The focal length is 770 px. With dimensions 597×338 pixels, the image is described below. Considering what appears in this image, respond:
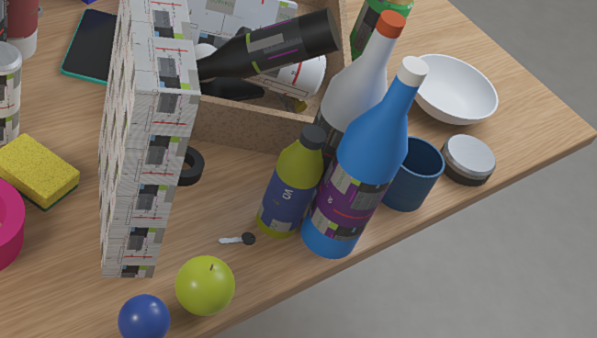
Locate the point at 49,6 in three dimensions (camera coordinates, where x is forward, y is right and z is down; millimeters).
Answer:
(1182, -386, -251)

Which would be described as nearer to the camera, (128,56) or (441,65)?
(128,56)

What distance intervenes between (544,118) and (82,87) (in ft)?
2.574

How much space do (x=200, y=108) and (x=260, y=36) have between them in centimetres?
12.6

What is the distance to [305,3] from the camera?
54.29 inches

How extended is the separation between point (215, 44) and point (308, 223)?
35.5cm

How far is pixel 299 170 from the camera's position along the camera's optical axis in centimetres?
91.7

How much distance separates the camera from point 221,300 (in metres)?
0.860

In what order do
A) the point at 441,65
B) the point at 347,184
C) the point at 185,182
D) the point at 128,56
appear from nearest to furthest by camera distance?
the point at 128,56, the point at 347,184, the point at 185,182, the point at 441,65

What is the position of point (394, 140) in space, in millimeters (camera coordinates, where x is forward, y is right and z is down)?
(868, 107, -32)

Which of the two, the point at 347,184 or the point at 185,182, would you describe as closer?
the point at 347,184

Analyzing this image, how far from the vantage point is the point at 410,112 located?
1.263 meters

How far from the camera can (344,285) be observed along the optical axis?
2.151 metres

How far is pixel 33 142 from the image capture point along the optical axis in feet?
3.129

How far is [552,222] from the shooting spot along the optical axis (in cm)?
258.0

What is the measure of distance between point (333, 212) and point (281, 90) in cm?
26.5

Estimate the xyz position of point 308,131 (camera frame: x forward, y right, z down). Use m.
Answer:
(0.904, 0.011, -0.044)

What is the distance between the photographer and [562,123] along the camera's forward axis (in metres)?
1.365

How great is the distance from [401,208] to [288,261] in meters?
0.205

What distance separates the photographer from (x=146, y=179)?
2.534 feet

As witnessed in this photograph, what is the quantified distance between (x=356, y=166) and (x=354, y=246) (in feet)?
0.587

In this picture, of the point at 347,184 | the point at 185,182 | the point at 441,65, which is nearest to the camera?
the point at 347,184

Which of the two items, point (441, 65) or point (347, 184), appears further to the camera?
point (441, 65)
